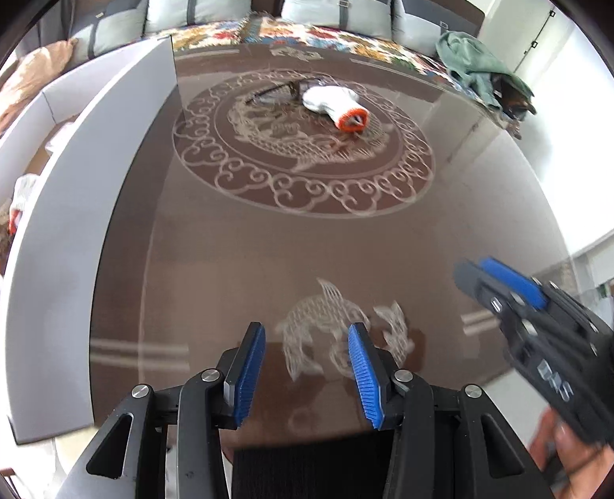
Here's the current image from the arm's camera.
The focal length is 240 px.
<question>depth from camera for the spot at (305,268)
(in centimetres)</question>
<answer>From the lens, the spot at (305,268) is about 20.5 centimeters away.</answer>
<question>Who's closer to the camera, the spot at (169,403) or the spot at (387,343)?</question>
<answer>Measured from the camera, the closer of the spot at (169,403) and the spot at (387,343) is the spot at (169,403).</answer>
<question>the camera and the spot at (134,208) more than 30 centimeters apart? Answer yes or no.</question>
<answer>no</answer>
